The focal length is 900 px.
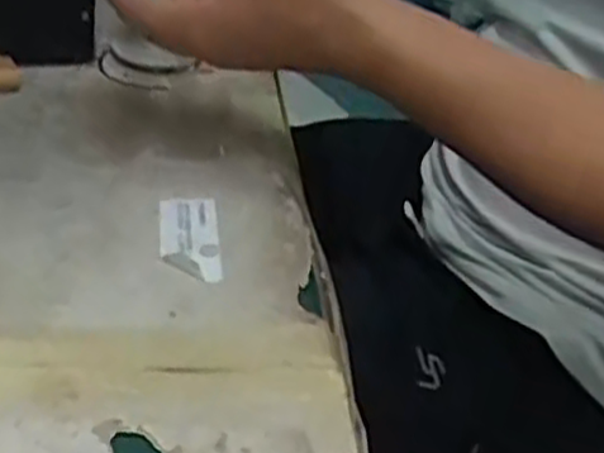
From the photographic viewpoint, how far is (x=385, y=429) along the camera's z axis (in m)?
0.727

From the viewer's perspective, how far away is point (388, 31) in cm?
45.4

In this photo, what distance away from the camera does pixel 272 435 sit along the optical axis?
0.351 metres

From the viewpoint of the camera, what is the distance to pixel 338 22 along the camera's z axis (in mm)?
454

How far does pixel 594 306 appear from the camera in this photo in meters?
0.609

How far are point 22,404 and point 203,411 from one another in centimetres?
7.2

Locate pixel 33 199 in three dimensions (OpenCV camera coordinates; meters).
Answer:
(-0.142, -0.015, 0.470)

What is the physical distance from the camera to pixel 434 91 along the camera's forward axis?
1.506 feet

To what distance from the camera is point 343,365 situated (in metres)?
0.399

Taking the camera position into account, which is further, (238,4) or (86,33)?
(86,33)

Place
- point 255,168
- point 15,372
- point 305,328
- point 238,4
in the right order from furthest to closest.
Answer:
point 255,168
point 238,4
point 305,328
point 15,372

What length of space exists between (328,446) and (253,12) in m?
0.228

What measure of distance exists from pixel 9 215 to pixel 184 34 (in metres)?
0.135

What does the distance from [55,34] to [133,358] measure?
0.331m

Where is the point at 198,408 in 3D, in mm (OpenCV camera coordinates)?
(-42, 73, 359)

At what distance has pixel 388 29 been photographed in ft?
1.489

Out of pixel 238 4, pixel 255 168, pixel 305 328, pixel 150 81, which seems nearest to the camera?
pixel 305 328

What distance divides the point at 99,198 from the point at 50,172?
0.040 meters

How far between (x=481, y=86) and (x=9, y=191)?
24.8 centimetres

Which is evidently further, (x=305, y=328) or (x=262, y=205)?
(x=262, y=205)

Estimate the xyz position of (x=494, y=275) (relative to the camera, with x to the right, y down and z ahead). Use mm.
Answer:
(134, 34, 645)

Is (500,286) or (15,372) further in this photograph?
(500,286)

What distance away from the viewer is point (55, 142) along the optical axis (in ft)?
1.727
